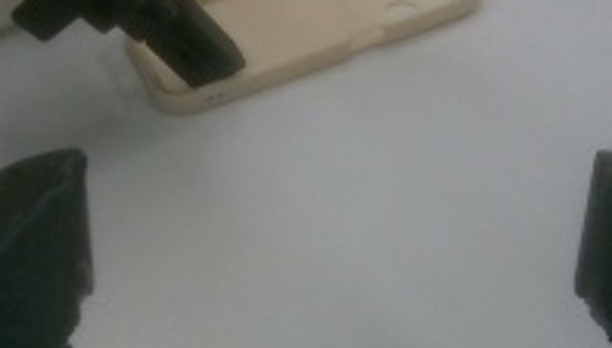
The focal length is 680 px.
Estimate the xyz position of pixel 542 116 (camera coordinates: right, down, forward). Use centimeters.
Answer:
(9.6, -2.4, 27.9)

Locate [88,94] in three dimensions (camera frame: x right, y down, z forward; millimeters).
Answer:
(-100, -37, 305)

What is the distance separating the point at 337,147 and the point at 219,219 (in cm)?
5.7

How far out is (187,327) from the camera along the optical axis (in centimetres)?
22.2

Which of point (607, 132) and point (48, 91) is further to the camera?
point (48, 91)

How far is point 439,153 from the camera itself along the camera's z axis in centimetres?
26.8

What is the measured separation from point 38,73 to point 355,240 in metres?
0.18

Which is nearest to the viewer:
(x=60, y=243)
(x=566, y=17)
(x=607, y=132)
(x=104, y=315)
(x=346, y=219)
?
(x=60, y=243)

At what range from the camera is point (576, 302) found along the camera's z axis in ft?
0.73

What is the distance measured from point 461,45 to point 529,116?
53 mm

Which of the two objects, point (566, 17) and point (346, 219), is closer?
point (346, 219)

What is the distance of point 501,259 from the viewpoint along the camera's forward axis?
0.23 meters

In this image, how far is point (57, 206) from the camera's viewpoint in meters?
0.08

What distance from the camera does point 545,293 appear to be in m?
0.22

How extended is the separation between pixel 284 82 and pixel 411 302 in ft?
0.40

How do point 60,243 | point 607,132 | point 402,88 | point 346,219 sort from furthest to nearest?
1. point 402,88
2. point 607,132
3. point 346,219
4. point 60,243

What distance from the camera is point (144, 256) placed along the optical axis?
243mm

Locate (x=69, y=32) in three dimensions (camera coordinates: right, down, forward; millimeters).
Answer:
(-122, -73, 339)

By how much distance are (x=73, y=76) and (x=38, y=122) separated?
3.3 cm

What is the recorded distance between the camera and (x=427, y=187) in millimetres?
257

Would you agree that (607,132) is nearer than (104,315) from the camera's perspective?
No

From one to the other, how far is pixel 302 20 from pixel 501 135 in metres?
0.12

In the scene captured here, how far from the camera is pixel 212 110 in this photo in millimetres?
293
